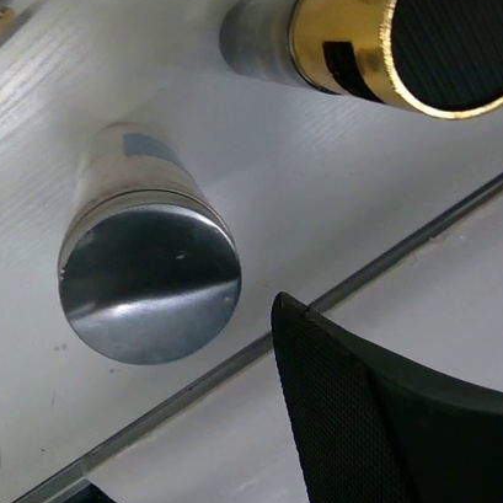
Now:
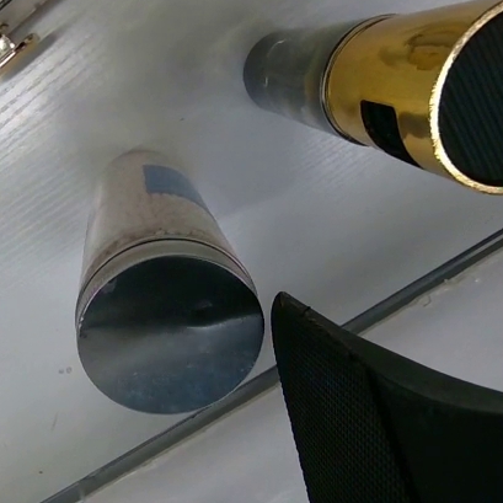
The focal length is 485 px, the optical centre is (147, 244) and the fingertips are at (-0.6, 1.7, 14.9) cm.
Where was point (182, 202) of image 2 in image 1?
[160, 162]
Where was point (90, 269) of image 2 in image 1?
[70, 226]
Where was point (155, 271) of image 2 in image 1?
[132, 223]
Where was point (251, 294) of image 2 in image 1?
[228, 242]
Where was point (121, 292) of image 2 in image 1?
[99, 244]
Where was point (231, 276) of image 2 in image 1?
[208, 224]
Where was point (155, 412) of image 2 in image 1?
[141, 363]
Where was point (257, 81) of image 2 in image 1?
[232, 47]
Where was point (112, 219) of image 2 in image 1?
[91, 182]
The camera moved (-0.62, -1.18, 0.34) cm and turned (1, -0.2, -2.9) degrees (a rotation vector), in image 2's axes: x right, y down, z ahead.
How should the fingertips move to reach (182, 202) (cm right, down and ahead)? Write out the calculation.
In image 1: (160, 162)
Lens distortion: small
Without the rotation = (160, 162) rotated by (-1, 0.2, 2.9) degrees = (166, 171)
Parallax in y = 171 - 202 = -31 px
Pixels from centre = 171 - 244 = -73 px
Depth = (focal length · move down - pixels from centre · move ahead) / parallax = (485 · (-1.18) - (-73) · 0.34) / (-31) = (-572.3 - (-24.82)) / (-31) = -547.48 / (-31) = 17.7 cm
Right of the camera = (x - centre x) · depth / focal length = (182 - 147) · 17.7 / 485 = 1.3 cm
Down from the camera = (y - centre y) · depth / focal length = (202 - 244) · 17.7 / 485 = -1.5 cm
From the fingertips = (right, down, depth) - fingertips = (1.3, -1.5, 17.7) - (-0.6, 1.7, 14.9) = (1.9, -3.2, 2.8) cm
Between the fingers? no
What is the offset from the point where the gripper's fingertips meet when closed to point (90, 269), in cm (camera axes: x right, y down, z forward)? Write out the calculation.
In image 1: (70, 226)
Lens distortion: small
Without the rotation = (70, 226) rotated by (-1, 0.2, 2.9) degrees = (73, 231)
Parallax in y = 231 - 269 = -38 px
Pixels from centre = 231 - 244 = -13 px
Depth = (focal length · move down - pixels from centre · move ahead) / parallax = (485 · (-1.18) - (-13) · 0.34) / (-38) = (-572.3 - (-4.42)) / (-38) = -567.88 / (-38) = 14.9 cm
Right of the camera = (x - centre x) · depth / focal length = (90 - 147) · 14.9 / 485 = -1.8 cm
Down from the camera = (y - centre y) · depth / focal length = (269 - 244) · 14.9 / 485 = 0.8 cm
From the fingertips = (right, down, depth) - fingertips = (-1.8, 0.8, 14.9) - (-0.6, 1.7, 14.9) = (-1.2, -0.9, 0.0) cm
Between the fingers? maybe
